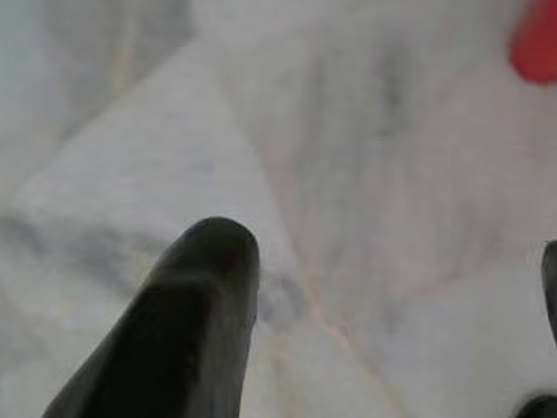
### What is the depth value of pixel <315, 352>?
about 24 inches

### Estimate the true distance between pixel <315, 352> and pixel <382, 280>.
about 4 inches

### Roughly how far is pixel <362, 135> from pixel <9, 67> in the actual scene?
about 17 inches

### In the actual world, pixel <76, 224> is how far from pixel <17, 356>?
about 6 inches

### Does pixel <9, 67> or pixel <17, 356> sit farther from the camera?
pixel <9, 67>

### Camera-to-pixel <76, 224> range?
about 27 inches

